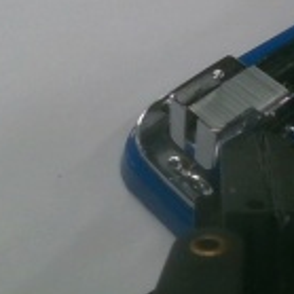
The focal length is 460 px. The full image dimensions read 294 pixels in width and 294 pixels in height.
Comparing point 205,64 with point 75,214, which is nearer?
point 75,214

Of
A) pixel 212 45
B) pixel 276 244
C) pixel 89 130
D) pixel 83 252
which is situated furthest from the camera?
pixel 212 45

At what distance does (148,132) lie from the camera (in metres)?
0.129

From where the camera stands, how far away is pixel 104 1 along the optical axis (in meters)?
0.195

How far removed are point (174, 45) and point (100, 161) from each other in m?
0.059

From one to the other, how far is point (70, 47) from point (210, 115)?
0.335ft

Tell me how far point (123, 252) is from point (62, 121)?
0.171 ft

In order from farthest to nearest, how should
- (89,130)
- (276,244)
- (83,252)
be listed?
1. (89,130)
2. (83,252)
3. (276,244)

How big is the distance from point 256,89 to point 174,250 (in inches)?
2.24

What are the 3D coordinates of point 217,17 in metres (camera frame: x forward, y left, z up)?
(0.186, -0.029, 0.053)

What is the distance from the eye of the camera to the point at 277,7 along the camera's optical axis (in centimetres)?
18.9

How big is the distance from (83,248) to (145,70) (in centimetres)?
7.0

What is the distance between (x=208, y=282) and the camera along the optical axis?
0.062 metres

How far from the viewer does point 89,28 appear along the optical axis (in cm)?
18.5

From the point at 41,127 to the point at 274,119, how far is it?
0.078m

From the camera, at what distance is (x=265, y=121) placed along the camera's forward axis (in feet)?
0.349

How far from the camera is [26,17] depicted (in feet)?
0.624

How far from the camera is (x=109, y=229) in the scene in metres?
0.131

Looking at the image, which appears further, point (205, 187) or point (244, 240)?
point (205, 187)

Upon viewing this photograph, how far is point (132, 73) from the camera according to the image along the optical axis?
0.169m

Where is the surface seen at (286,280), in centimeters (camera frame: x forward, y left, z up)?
(7.4, -2.3, -2.2)

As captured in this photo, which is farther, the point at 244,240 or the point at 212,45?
the point at 212,45

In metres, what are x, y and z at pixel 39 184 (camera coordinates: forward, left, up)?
(0.142, 0.031, -0.011)
